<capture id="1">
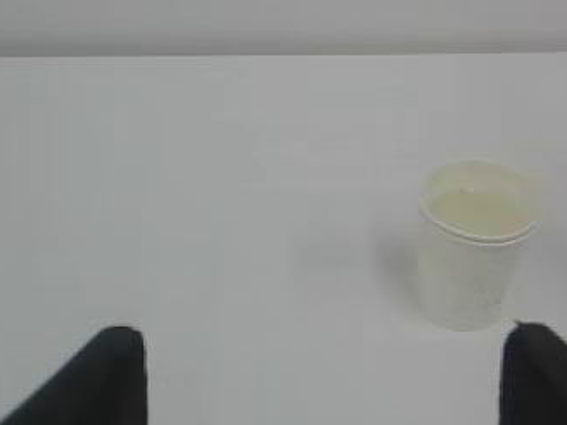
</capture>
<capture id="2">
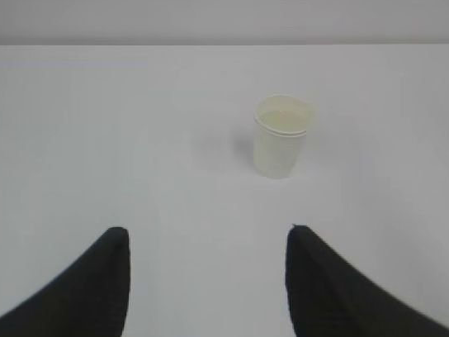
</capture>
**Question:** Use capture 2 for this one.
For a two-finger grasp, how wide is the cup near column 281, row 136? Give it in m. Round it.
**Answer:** around 0.06 metres

